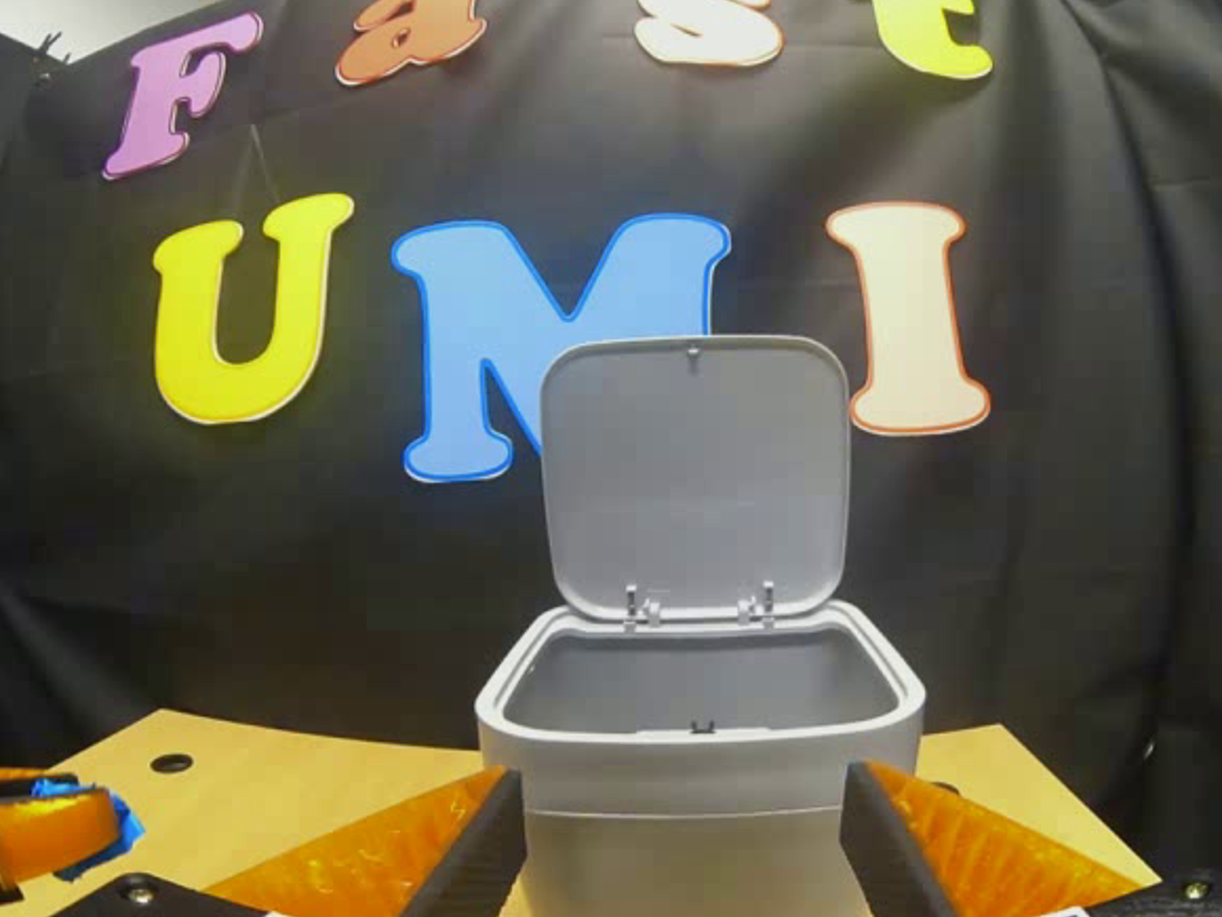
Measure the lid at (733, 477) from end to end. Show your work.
True size: about 19.6 cm
Endpoints: (544, 477), (848, 477)
Apparent size = 848 - 544 = 304 px
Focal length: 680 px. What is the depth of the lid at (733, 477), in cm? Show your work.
Depth = focal length * true size / apparent size = 680 * 19.6 / 304 = 43.8 cm
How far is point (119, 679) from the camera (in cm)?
63.4
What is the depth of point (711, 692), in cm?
45.1
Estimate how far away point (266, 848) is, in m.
0.419
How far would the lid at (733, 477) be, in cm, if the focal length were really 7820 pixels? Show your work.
Depth = focal length * true size / apparent size = 7820 * 19.6 / 304 = 504.2 cm
